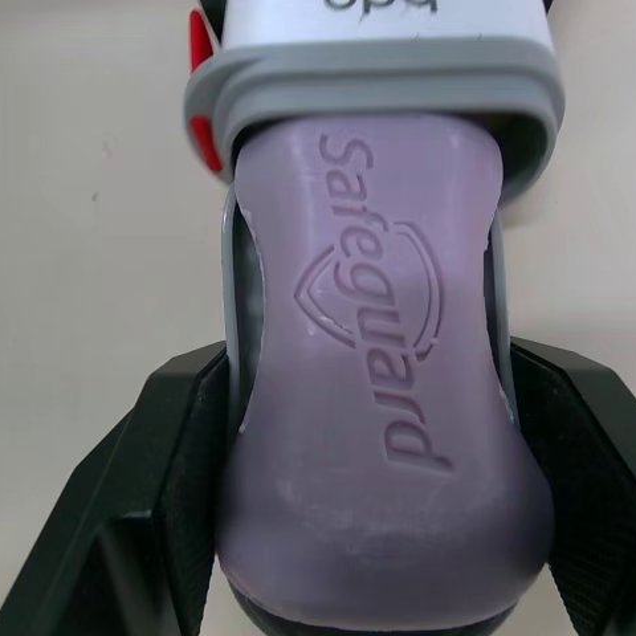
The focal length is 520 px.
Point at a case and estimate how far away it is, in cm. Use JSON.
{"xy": [382, 66], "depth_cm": 7.8}
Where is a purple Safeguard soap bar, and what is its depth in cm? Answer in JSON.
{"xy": [382, 451], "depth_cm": 6.7}
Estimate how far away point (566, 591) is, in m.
0.07
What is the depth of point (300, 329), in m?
0.07
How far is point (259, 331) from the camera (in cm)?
8.2
